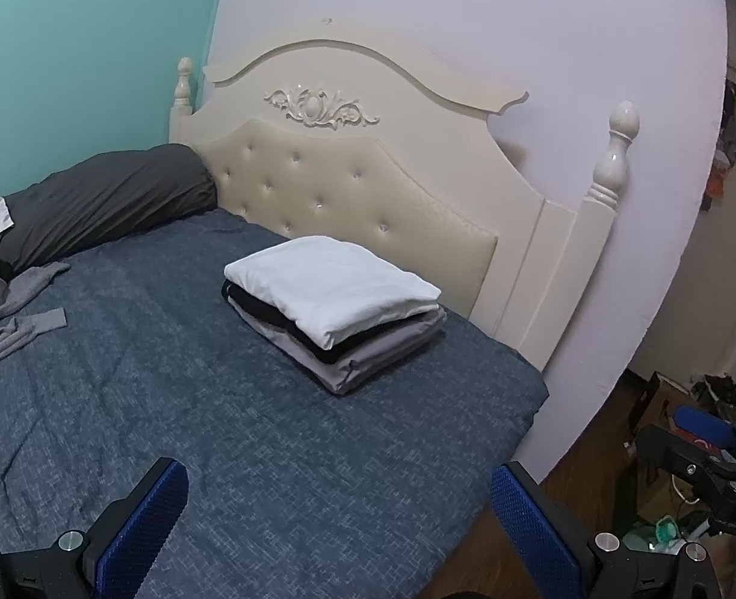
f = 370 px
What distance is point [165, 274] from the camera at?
29.6 inches

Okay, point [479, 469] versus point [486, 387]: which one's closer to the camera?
Point [479, 469]

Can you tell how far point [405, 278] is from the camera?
24.0 inches

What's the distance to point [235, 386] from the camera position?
20.5 inches

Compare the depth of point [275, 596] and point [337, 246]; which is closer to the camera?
Point [275, 596]

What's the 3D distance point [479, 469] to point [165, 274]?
29.6 inches

